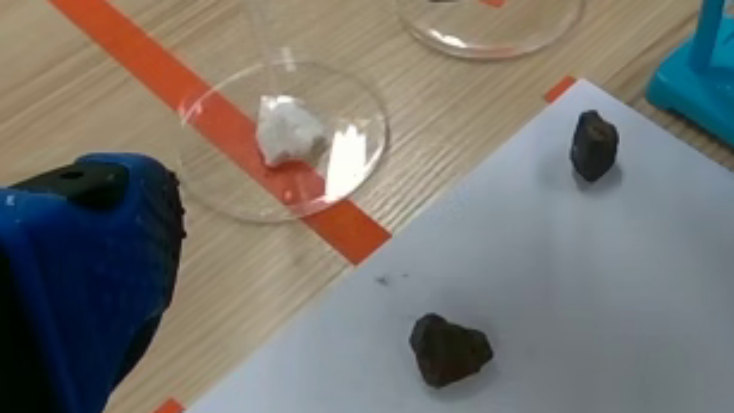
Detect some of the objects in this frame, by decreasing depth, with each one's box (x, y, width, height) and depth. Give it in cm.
- clear petri dish: [177, 60, 210, 162]; 39.7 cm
- white chunk: [256, 95, 72, 72]; 39.3 cm
- dark brown rock: [571, 110, 48, 74]; 37.4 cm
- dark brown rock: [409, 313, 84, 76]; 32.2 cm

